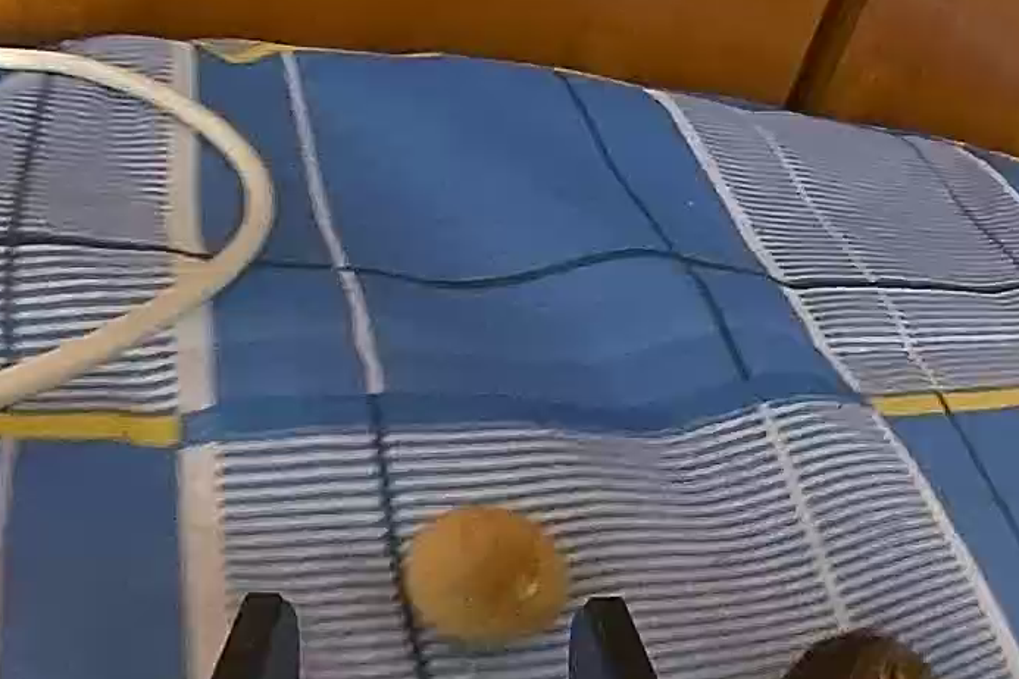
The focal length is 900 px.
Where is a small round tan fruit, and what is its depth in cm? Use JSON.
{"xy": [481, 568], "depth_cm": 15.0}
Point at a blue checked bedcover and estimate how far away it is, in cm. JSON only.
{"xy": [791, 375], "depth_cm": 21.3}
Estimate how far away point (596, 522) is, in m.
0.18
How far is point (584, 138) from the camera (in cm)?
26.9
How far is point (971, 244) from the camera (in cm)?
29.6
